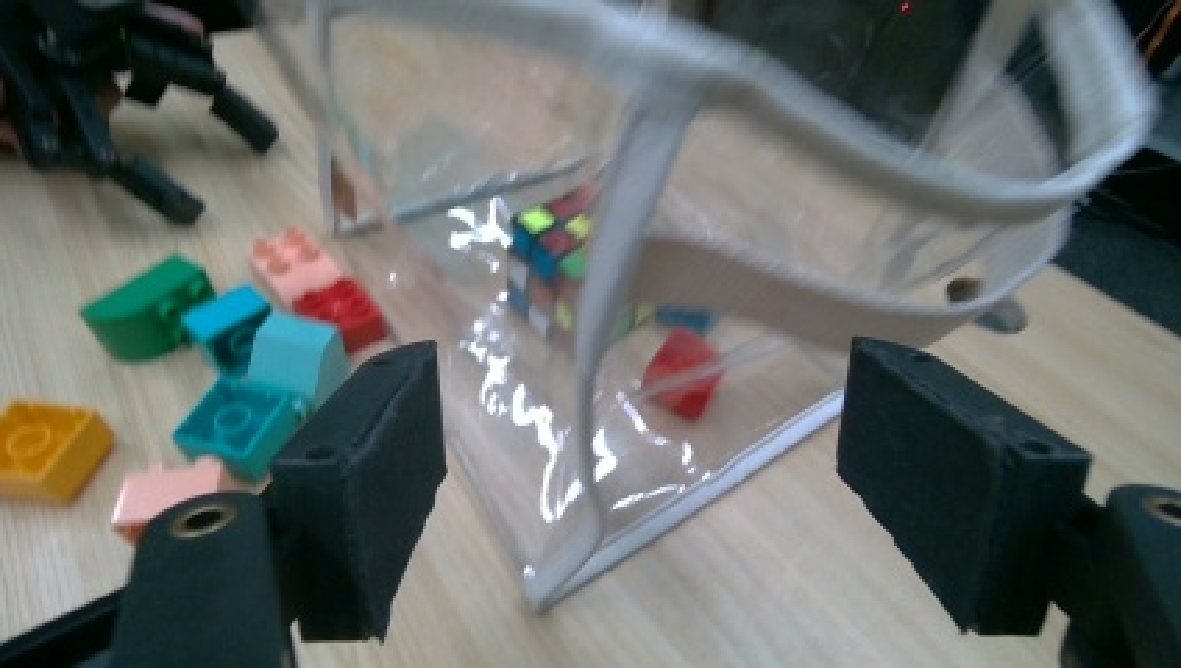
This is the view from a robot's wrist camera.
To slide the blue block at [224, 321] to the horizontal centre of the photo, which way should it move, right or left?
right
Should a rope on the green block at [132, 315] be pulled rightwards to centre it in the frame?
yes
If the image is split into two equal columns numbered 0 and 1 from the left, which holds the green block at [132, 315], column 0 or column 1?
column 0
